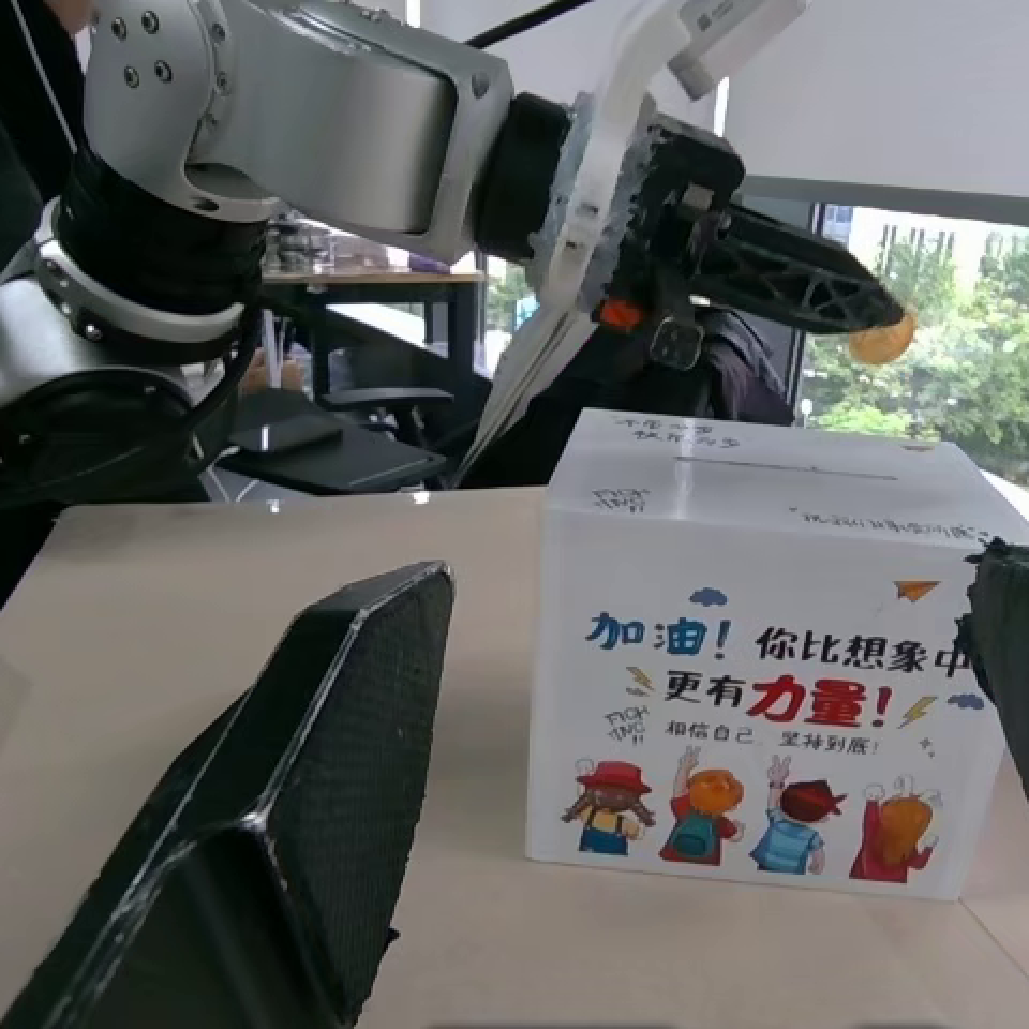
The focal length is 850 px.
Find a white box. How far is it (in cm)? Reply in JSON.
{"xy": [762, 654], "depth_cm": 27.2}
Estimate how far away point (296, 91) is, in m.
0.223
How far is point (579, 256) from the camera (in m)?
0.232
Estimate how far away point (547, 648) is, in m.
0.281
